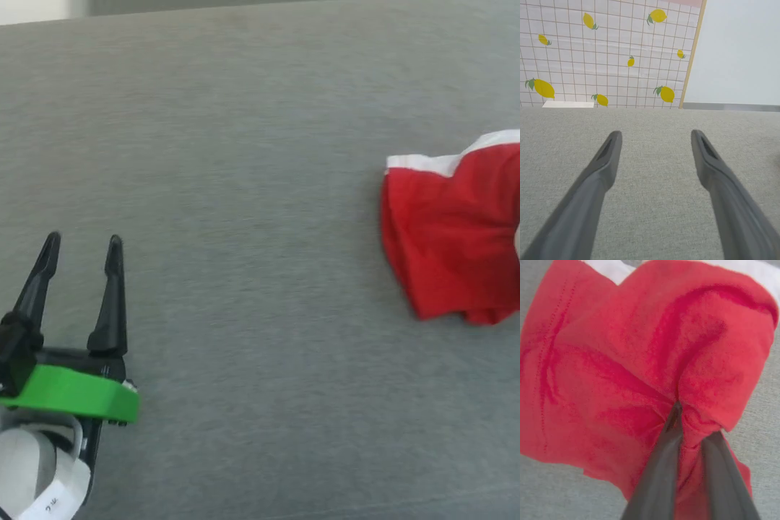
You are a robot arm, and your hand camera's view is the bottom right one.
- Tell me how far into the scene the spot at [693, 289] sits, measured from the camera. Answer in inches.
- 3.2 inches
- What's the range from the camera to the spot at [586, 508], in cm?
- 15.0 centimetres
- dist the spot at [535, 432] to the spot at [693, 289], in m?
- 0.128 metres
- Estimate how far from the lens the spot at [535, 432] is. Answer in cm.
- 12.8 centimetres
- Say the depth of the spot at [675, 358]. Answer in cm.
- 9.3 centimetres
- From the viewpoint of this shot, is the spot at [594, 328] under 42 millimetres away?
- No
